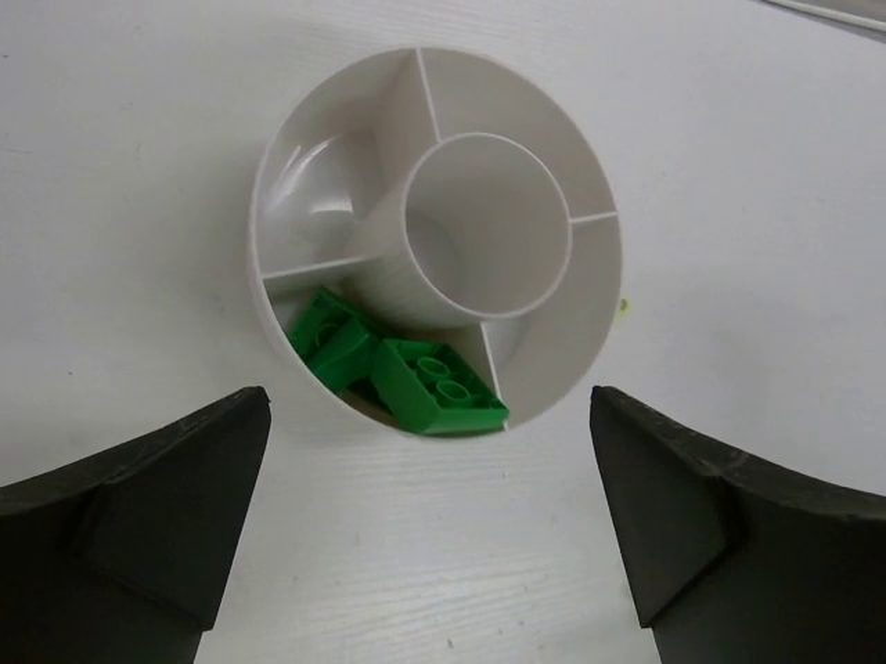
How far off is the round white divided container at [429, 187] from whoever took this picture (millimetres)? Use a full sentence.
The range from the camera to the round white divided container at [429, 187] is 215 mm.
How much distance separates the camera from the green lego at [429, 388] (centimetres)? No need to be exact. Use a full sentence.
The camera sees the green lego at [429, 388] at a depth of 20 cm.
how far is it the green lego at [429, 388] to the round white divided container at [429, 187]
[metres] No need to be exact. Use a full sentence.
Measured in 3D, the distance from the green lego at [429, 388] to the round white divided container at [429, 187] is 0.08 m.
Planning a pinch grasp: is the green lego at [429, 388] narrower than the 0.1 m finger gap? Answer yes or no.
yes
